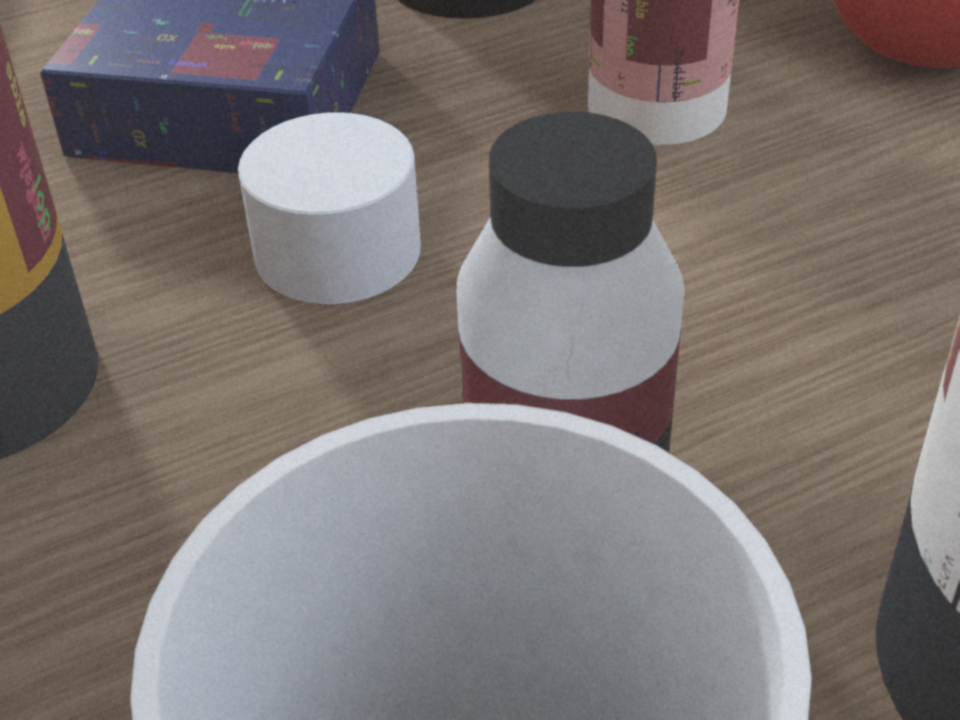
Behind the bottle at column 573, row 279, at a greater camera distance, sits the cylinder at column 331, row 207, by 4.0in.
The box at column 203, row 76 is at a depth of 15.5in.
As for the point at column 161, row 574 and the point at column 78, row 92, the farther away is the point at column 78, row 92.
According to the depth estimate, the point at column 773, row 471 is 12.5in from the camera.
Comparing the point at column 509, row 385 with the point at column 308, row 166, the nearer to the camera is the point at column 509, row 385.
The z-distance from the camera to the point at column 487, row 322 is 10.0in.
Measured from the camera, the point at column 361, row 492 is 7.7in away.
